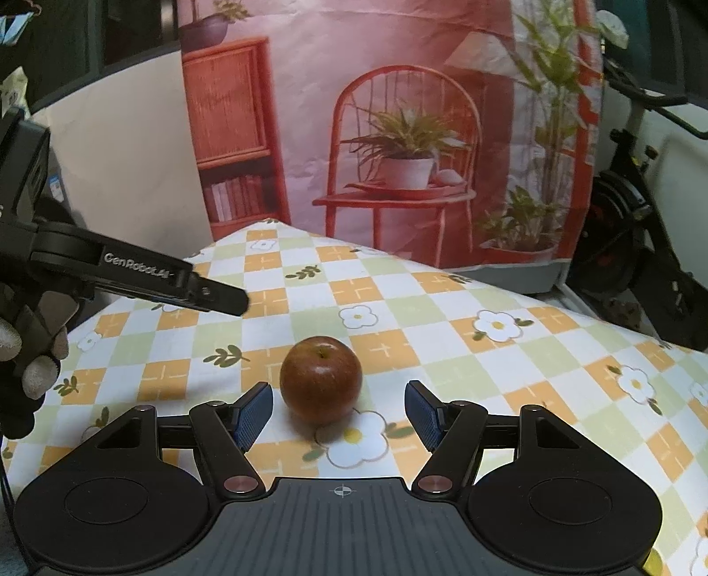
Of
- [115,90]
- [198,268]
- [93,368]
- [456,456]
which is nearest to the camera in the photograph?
[456,456]

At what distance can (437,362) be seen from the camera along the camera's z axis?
29.7 cm

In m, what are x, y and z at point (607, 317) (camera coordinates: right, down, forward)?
(1.050, 0.032, 0.977)

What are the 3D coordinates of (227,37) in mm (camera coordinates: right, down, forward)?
(-251, -609, 521)

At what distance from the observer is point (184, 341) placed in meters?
0.335

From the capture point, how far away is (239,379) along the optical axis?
0.954 feet

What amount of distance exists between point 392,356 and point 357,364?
0.075 meters

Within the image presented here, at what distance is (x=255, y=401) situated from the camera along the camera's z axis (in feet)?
0.353

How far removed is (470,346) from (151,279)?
28.3cm

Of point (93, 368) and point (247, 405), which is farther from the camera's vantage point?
point (93, 368)

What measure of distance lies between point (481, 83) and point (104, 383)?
3.245 ft

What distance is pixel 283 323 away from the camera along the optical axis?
1.166 feet

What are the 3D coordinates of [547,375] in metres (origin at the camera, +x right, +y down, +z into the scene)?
(0.200, 0.063, 0.268)

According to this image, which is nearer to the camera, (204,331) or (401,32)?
(204,331)

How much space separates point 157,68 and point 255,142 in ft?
1.813

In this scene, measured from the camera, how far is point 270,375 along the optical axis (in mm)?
294

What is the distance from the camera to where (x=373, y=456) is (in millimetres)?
223

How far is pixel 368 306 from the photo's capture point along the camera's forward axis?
0.373m

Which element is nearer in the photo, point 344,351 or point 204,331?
point 344,351

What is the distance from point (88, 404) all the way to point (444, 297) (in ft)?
1.373

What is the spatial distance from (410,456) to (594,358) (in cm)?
23.5

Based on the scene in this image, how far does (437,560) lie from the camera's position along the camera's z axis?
38 millimetres

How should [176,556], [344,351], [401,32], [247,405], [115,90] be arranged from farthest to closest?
[115,90]
[401,32]
[344,351]
[247,405]
[176,556]
